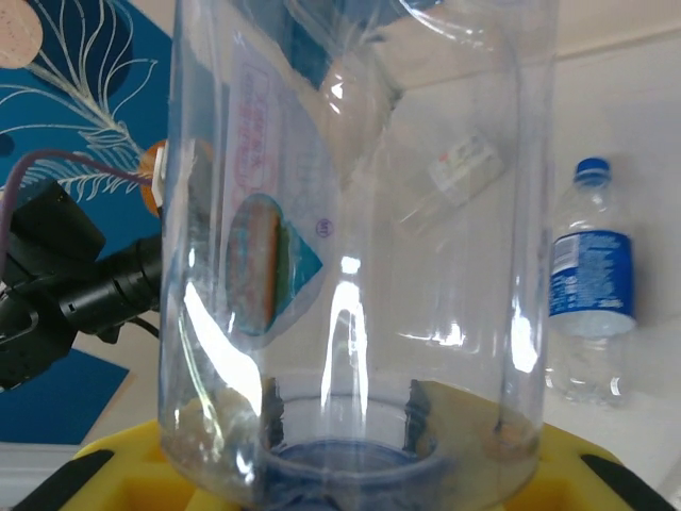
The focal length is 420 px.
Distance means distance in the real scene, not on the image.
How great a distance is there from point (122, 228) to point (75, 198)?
0.274 ft

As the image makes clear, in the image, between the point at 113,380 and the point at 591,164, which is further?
the point at 113,380

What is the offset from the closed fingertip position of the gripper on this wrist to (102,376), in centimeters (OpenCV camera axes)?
(-42.7, 18.5, 65.5)

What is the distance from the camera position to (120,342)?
74.8 centimetres

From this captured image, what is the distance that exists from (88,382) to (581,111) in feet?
2.859

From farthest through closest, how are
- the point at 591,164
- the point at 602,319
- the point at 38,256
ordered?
the point at 591,164 → the point at 602,319 → the point at 38,256

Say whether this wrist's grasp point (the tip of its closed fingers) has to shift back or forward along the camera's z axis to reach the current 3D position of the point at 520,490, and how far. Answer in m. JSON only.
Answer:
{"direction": "back", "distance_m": 0.035}

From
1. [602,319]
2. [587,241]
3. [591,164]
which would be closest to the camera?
[602,319]

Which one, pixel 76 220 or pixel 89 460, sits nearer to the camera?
pixel 89 460

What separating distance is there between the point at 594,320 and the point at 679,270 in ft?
0.298

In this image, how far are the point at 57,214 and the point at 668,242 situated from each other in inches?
19.04

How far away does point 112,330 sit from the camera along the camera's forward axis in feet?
1.131

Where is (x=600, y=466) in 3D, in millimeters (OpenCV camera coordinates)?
(38, 30, 59)

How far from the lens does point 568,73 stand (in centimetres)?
54.2

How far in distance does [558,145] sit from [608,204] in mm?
135

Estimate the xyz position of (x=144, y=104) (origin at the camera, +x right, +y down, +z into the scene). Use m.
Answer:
(-0.323, -0.250, 0.691)

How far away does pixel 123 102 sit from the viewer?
2.212 feet

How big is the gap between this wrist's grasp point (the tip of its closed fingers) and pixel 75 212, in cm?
29.8

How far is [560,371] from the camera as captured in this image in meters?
0.358

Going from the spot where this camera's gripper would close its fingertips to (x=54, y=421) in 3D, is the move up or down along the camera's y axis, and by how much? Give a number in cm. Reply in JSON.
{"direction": "down", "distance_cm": 25.4}

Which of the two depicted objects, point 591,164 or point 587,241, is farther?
point 591,164

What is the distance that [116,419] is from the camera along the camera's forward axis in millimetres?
773

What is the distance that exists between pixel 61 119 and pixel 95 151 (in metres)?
0.062

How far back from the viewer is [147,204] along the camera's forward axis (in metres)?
0.720

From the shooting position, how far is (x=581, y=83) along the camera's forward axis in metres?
0.517

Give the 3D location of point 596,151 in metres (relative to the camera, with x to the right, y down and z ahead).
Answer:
(0.280, -0.112, 0.449)

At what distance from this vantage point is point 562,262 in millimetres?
354
